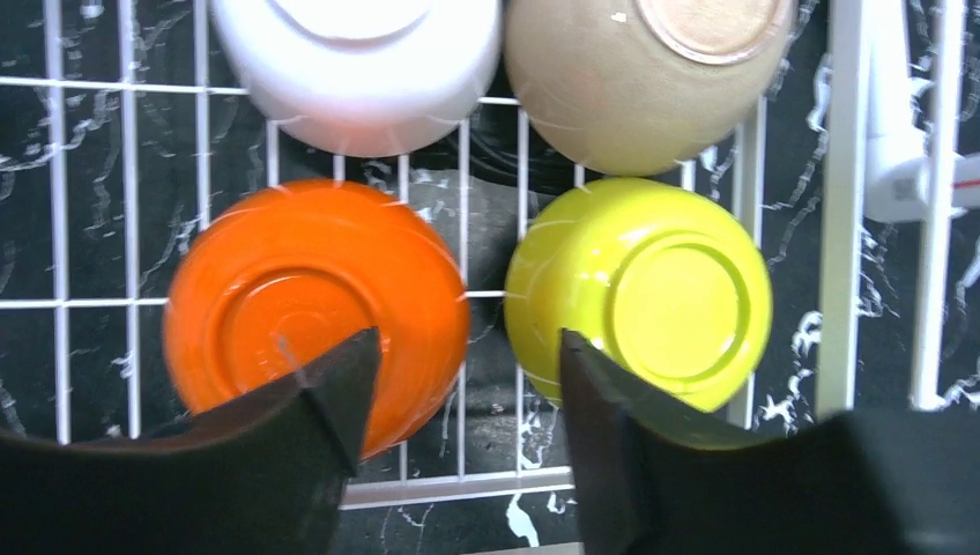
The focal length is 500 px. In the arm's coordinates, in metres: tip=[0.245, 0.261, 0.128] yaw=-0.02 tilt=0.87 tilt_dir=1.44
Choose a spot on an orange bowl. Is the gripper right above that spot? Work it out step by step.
Orange bowl: pixel (318, 265)
Where the gripper would land: (457, 331)
Gap right in the image ≈ -0.044 m
Gap up in the image ≈ 0.023 m
Image right, in the arm's axes = (cos(yaw), sin(yaw)) = (cos(-0.02), sin(-0.02)) = (1.000, -0.020)
Image up, in the arm's axes = (-sin(yaw), cos(yaw)) = (0.020, 1.000)
Move = gap right × image right + gap up × image up = -0.044 × (1.000, -0.020) + 0.023 × (0.020, 1.000) = (-0.044, 0.024) m
New position = tip + move = (0.245, 0.261) + (-0.044, 0.024) = (0.201, 0.285) m
Length of the move = √((-0.044)² + 0.024²) = 0.050 m
Lined up (within 0.02 m)? 0.050 ≥ 0.02, so no
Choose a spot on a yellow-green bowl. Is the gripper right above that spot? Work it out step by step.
Yellow-green bowl: pixel (638, 272)
Where the gripper would land: (457, 331)
Gap right in the image ≈ 0.065 m
Gap up in the image ≈ 0.020 m
Image right, in the arm's axes = (cos(yaw), sin(yaw)) = (cos(-0.02), sin(-0.02)) = (1.000, -0.020)
Image up, in the arm's axes = (-sin(yaw), cos(yaw)) = (0.020, 1.000)
Move = gap right × image right + gap up × image up = 0.065 × (1.000, -0.020) + 0.020 × (0.020, 1.000) = (0.065, 0.019) m
New position = tip + move = (0.245, 0.261) + (0.065, 0.019) = (0.310, 0.280) m
Length of the move = √(0.065² + 0.019²) = 0.068 m
Lined up (within 0.02 m)? 0.068 ≥ 0.02, so no
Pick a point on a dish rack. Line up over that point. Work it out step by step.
Dish rack: pixel (852, 147)
Where the gripper would land: (457, 331)
Gap right in the image ≈ 0.146 m
Gap up in the image ≈ 0.066 m
Image right, in the arm's axes = (cos(yaw), sin(yaw)) = (cos(-0.02), sin(-0.02)) = (1.000, -0.020)
Image up, in the arm's axes = (-sin(yaw), cos(yaw)) = (0.020, 1.000)
Move = gap right × image right + gap up × image up = 0.146 × (1.000, -0.020) + 0.066 × (0.020, 1.000) = (0.147, 0.063) m
New position = tip + move = (0.245, 0.261) + (0.147, 0.063) = (0.392, 0.324) m
Length of the move = √(0.147² + 0.063²) = 0.160 m
Already lined up (within 0.02 m)? 0.160 ≥ 0.02, so no
